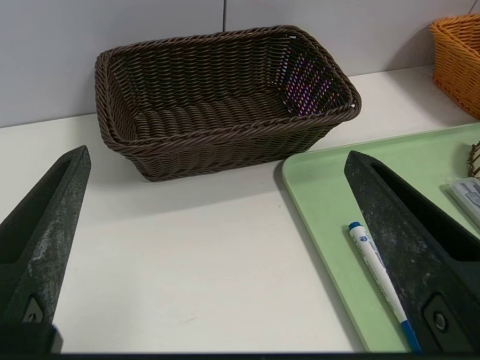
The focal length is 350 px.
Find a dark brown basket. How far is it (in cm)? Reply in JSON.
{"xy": [222, 99], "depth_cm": 53.9}
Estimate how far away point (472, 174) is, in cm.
42.6
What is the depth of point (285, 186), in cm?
43.5
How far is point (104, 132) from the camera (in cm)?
36.6
